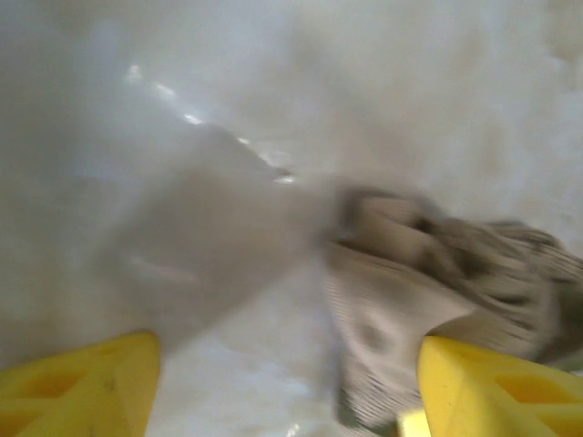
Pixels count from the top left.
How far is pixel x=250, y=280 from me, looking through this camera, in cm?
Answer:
~10.1 cm
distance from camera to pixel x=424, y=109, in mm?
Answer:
~107 mm
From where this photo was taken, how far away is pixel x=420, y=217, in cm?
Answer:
~11.1 cm
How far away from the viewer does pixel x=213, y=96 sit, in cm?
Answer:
~7.4 cm
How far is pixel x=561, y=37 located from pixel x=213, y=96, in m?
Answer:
~0.130 m
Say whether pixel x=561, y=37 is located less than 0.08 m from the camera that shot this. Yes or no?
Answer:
no
